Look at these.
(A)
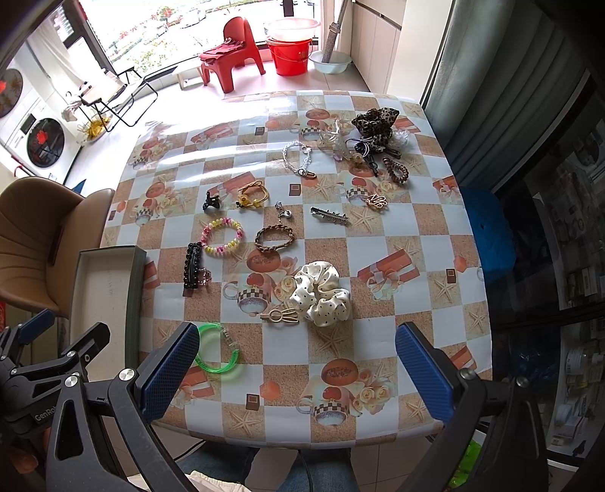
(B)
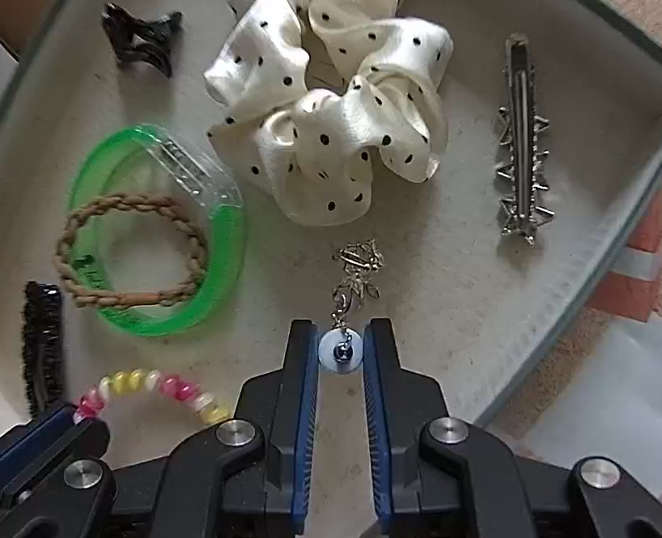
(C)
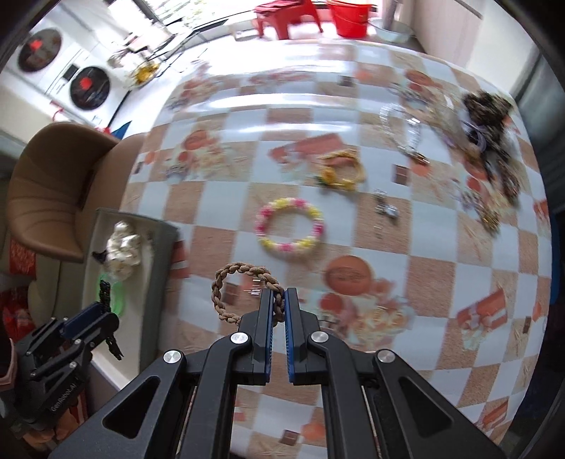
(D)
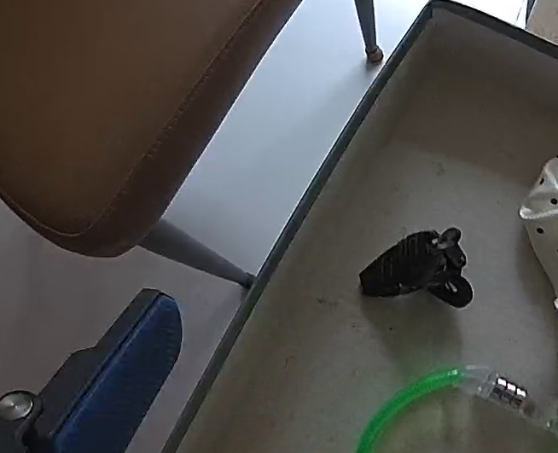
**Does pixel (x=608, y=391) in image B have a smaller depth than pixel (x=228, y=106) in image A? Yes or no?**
yes

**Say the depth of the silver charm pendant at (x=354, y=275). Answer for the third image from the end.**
0.159 m

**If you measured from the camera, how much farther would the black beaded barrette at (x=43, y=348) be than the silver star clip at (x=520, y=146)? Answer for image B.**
0.059 m

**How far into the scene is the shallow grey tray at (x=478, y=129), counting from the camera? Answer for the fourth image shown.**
0.178 m

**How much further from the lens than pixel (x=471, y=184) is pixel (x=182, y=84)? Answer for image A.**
0.860 m

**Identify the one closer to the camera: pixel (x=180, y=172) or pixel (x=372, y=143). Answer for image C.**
pixel (x=372, y=143)

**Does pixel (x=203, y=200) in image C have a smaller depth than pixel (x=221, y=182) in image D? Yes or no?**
yes

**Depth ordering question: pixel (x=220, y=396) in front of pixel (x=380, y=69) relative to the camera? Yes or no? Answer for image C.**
yes

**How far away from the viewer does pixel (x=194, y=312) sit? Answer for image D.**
0.781 m

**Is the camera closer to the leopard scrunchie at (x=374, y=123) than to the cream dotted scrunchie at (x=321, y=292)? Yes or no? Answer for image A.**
no

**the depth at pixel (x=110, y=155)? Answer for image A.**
1.265 m

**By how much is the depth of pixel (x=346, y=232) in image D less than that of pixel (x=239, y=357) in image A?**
0.128 m

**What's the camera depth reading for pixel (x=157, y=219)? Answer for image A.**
0.391 m

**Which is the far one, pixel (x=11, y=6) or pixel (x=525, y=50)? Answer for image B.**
pixel (x=11, y=6)

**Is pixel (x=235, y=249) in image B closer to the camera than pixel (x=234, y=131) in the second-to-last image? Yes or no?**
yes

